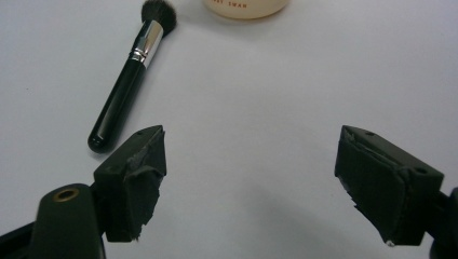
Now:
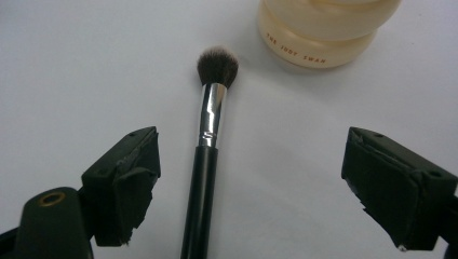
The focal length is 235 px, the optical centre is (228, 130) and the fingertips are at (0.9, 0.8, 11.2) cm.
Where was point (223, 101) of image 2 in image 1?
[157, 37]
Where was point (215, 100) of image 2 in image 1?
[150, 32]
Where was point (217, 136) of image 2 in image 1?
[147, 57]
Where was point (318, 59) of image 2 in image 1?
[240, 4]
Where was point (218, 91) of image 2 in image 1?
[155, 27]
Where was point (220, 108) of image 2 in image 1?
[155, 41]
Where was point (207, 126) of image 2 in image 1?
[139, 46]
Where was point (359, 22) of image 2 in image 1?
out of view
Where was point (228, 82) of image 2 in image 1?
[166, 26]
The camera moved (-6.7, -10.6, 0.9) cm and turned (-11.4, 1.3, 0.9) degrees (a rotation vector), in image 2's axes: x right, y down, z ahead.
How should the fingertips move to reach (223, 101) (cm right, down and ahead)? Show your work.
Same point in image 1: (157, 37)
Lens distortion: small
Without the rotation = (157, 37) rotated by (11.4, -1.3, -0.9) degrees = (141, -22)
Disparity in y = -22 - 101 = -123 px
Pixels from centre = -22 - 130 = -152 px
Depth = (focal length * move down - pixels from centre * move ahead) / disparity = (235 * (-10.6) - (-152) * 0.9) / (-123) = (-2491 - (-136.8)) / (-123) = -2354.2 / (-123) = 19.1 cm
Right of the camera = (x - centre x) * depth / focal length = (223 - 228) * 19.1 / 235 = -0.4 cm
Down from the camera = (y - centre y) * depth / focal length = (101 - 130) * 19.1 / 235 = -2.4 cm
From the fingertips = (right, down, depth) - fingertips = (-0.4, -2.4, 19.1) - (0.9, 0.8, 11.2) = (-1.3, -3.2, 7.9) cm
Is that point where the fingertips would close? no
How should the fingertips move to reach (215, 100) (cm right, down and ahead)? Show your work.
Same point in image 1: (150, 32)
Lens distortion: small
Without the rotation = (150, 32) rotated by (11.4, -1.3, -0.9) degrees = (133, -28)
Disparity in y = -28 - 100 = -128 px
Pixels from centre = -28 - 130 = -158 px
Depth = (focal length * move down - pixels from centre * move ahead) / disparity = (235 * (-10.6) - (-158) * 0.9) / (-128) = (-2491 - (-142.2)) / (-128) = -2348.8 / (-128) = 18.4 cm
Right of the camera = (x - centre x) * depth / focal length = (215 - 228) * 18.4 / 235 = -1.0 cm
Down from the camera = (y - centre y) * depth / focal length = (100 - 130) * 18.4 / 235 = -2.3 cm
From the fingertips = (right, down, depth) - fingertips = (-1.0, -2.3, 18.4) - (0.9, 0.8, 11.2) = (-1.9, -3.1, 7.2) cm
Is that point where the fingertips would close? no
